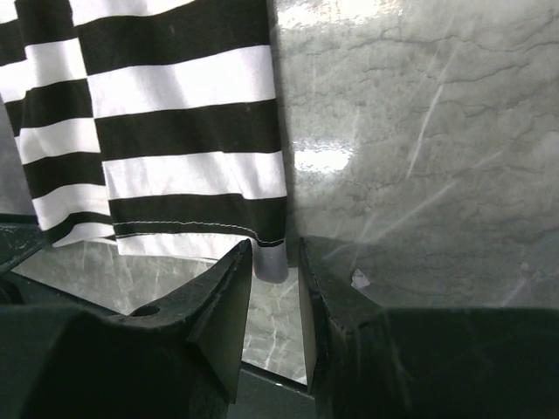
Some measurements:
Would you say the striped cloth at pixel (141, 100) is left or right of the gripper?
left

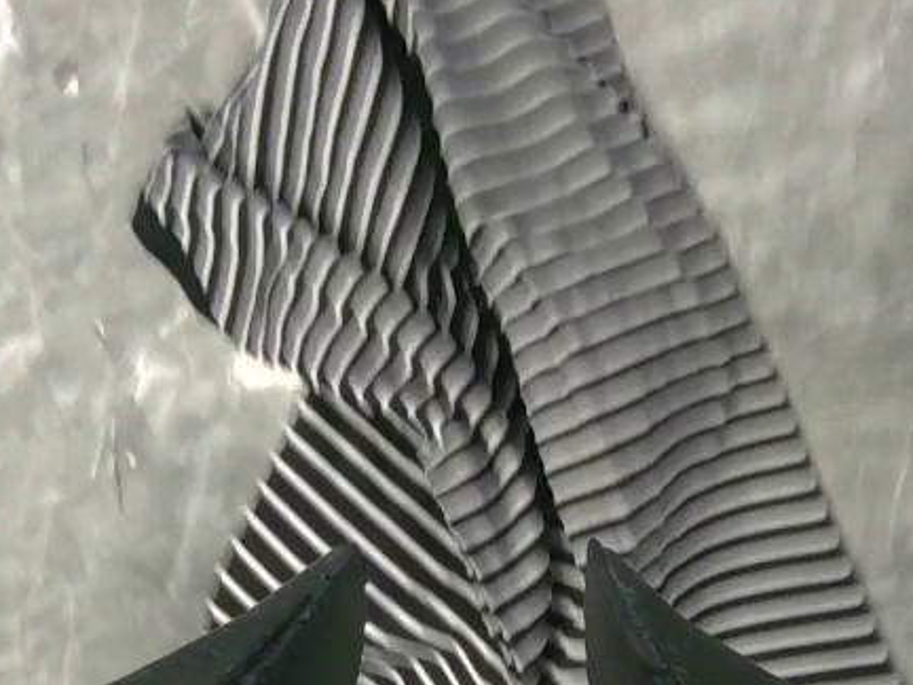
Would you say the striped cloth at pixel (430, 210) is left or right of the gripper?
left

